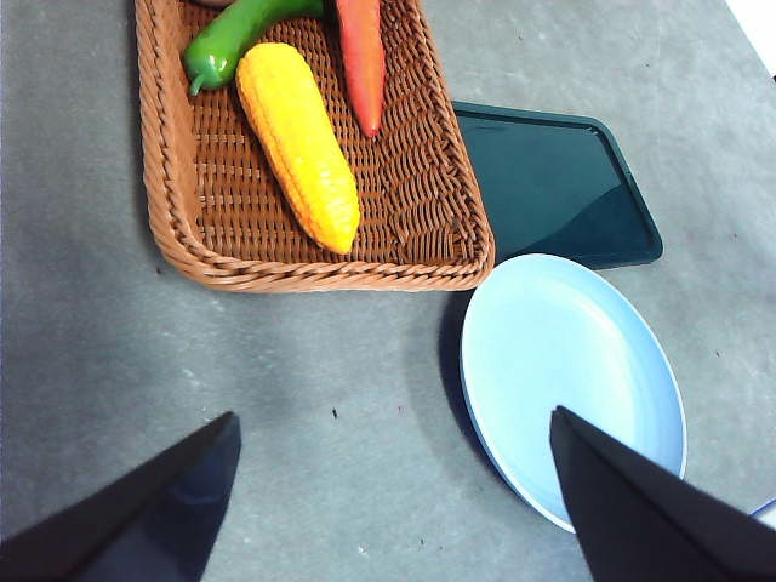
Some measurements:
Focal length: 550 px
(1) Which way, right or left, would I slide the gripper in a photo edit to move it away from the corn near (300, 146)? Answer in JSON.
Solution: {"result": "right"}
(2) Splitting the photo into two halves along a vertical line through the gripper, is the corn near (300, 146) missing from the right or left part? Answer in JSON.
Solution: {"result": "right"}
